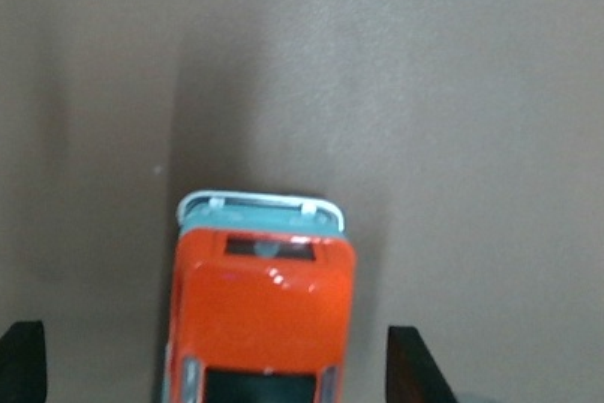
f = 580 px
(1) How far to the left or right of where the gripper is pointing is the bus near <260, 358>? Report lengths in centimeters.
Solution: 1.1 right
